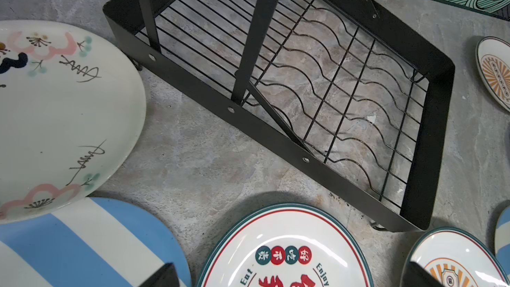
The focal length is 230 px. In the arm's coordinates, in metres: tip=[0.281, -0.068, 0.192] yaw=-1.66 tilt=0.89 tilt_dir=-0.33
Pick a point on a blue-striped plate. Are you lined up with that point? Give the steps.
Blue-striped plate: at (53, 266)
Spot straight below the gripper: (241, 253)
Offset right in the image ≈ -0.165 m
Offset up in the image ≈ -0.008 m
Image right, in the arm's axes = (cos(yaw), sin(yaw)) = (cos(-1.66), sin(-1.66)) = (-0.089, -0.996)
Image up, in the arm's axes = (-sin(yaw), cos(yaw)) = (0.996, -0.089)
Move = offset right · image right + offset up · image up = -0.165 · (-0.089, -0.996) + (-0.008) · (0.996, -0.089) = (0.007, 0.165) m
Target = tip + move = (0.281, -0.068) + (0.007, 0.165) = (0.288, 0.097) m
Length of the move = √(0.007² + 0.165²) = 0.165 m
Lined up (within 0.02 m)? 0.165 ≥ 0.02, so no
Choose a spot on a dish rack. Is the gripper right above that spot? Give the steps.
Dish rack: at (433, 126)
Spot straight below the gripper: (241, 253)
Offset right in the image ≈ 0.267 m
Offset up in the image ≈ 0.157 m
Image right, in the arm's axes = (cos(yaw), sin(yaw)) = (cos(-1.66), sin(-1.66)) = (-0.089, -0.996)
Image up, in the arm's axes = (-sin(yaw), cos(yaw)) = (0.996, -0.089)
Move = offset right · image right + offset up · image up = 0.267 · (-0.089, -0.996) + 0.157 · (0.996, -0.089) = (0.133, -0.280) m
Target = tip + move = (0.281, -0.068) + (0.133, -0.280) = (0.414, -0.348) m
Length of the move = √(0.133² + (-0.280)²) = 0.310 m
Lined up (within 0.02 m)? 0.310 ≥ 0.02, so no
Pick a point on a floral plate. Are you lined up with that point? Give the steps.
Floral plate: at (34, 123)
Spot straight below the gripper: (241, 253)
Offset right in the image ≈ -0.215 m
Offset up in the image ≈ 0.116 m
Image right, in the arm's axes = (cos(yaw), sin(yaw)) = (cos(-1.66), sin(-1.66)) = (-0.089, -0.996)
Image up, in the arm's axes = (-sin(yaw), cos(yaw)) = (0.996, -0.089)
Move = offset right · image right + offset up · image up = -0.215 · (-0.089, -0.996) + 0.116 · (0.996, -0.089) = (0.135, 0.204) m
Target = tip + move = (0.281, -0.068) + (0.135, 0.204) = (0.416, 0.136) m
Length of the move = √(0.135² + 0.204²) = 0.245 m
Lined up (within 0.02 m)? 0.245 ≥ 0.02, so no
